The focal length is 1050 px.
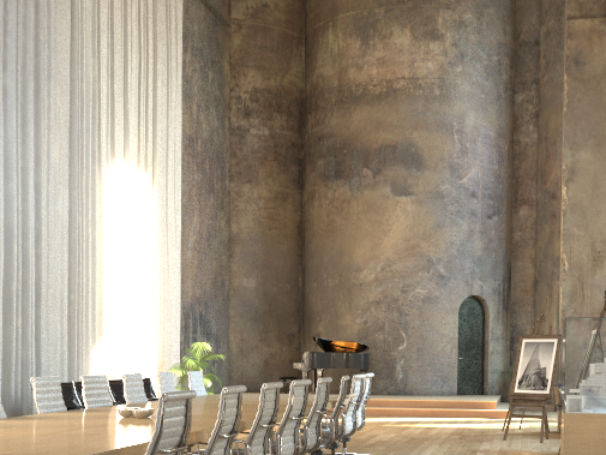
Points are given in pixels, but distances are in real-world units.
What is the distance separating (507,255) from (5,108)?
1398 cm

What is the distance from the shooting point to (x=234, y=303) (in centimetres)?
2487

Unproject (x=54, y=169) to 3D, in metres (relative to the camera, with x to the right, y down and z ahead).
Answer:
(-3.60, -0.81, 15.56)

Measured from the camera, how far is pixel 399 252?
23896mm

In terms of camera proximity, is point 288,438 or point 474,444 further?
point 474,444

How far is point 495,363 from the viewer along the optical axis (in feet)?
79.8

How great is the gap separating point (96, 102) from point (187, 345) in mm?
6412

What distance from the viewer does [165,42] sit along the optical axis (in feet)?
67.2

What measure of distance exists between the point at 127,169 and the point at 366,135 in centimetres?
767

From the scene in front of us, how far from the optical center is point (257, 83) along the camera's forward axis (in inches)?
1011

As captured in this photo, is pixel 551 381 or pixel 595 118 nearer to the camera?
pixel 551 381

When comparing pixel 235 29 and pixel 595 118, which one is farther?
pixel 235 29

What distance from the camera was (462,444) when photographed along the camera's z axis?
46.6 ft

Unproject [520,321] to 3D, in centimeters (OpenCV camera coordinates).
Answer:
(515, 222, 2507)

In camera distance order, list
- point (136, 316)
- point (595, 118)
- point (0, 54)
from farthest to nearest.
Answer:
point (136, 316)
point (595, 118)
point (0, 54)

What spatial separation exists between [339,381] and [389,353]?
1413mm

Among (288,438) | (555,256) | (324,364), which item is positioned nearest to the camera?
(288,438)

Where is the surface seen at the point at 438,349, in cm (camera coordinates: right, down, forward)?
(305, 274, 2363)

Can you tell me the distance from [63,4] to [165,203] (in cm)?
495

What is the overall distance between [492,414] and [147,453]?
55.0 ft

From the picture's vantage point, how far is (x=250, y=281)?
25.1 m

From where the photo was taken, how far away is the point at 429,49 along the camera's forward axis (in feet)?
80.0

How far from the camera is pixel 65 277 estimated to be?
1570 cm
